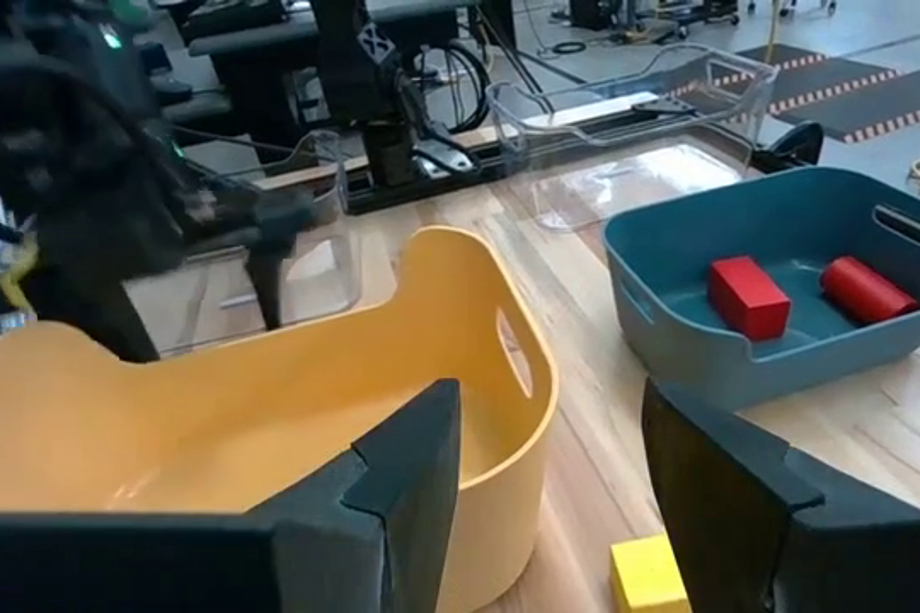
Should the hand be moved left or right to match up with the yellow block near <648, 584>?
right

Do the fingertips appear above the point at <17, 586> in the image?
yes

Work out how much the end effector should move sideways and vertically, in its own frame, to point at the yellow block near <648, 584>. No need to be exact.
5 cm to the right, 14 cm down

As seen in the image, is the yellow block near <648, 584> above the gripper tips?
no

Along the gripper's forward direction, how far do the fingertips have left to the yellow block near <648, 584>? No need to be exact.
approx. 8 cm

